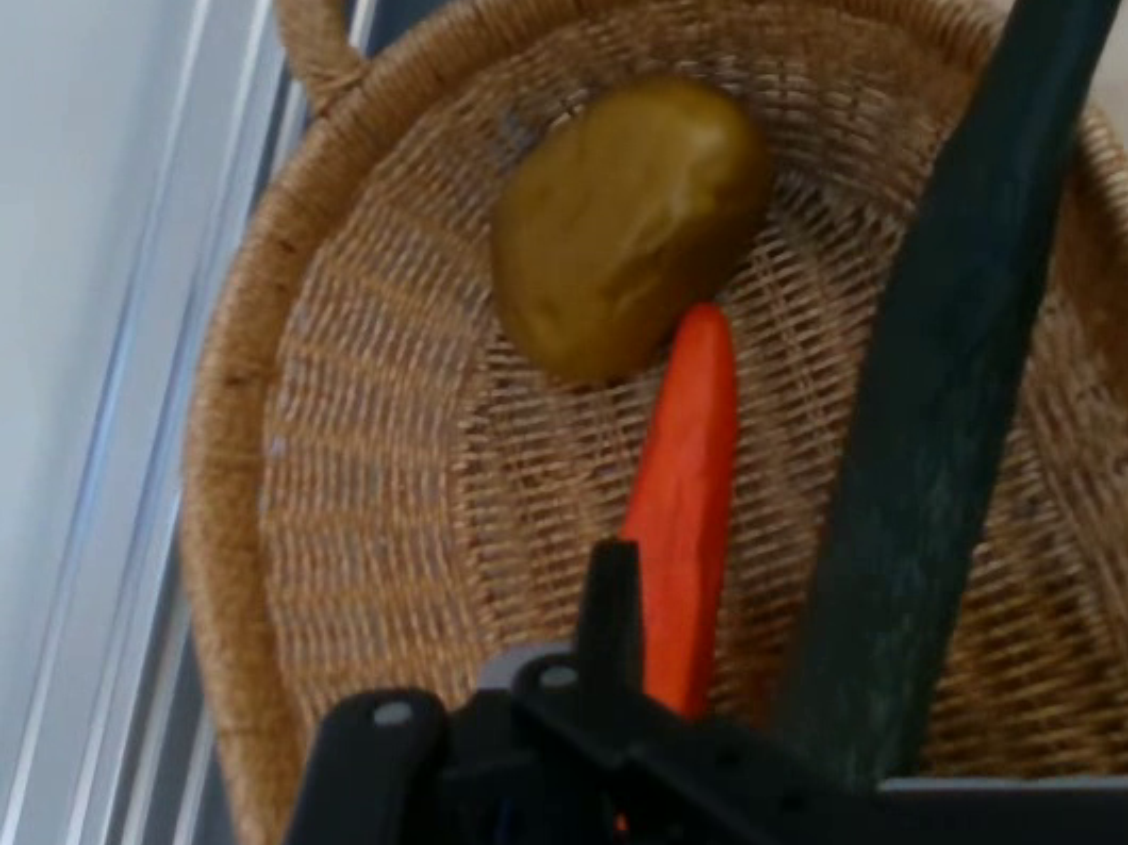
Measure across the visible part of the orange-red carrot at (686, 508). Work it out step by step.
True size ≈ 2.8 cm
Opposite edges: (631, 502), (731, 514)
Size in the image = sqrt((731 - 631)^2 + (514 - 502)^2) = 101 px
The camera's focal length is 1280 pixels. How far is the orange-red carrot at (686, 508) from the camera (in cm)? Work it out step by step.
Depth = focal length * true size / size in the image = 1280 * 2.8 / 101 = 35.5 cm
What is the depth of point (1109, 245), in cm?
28.6
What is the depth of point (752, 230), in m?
0.367
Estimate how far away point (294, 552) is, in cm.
37.3
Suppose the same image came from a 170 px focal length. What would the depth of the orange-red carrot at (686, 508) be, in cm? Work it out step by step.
Depth = focal length * true size / size in the image = 170 * 2.8 / 101 = 4.7 cm
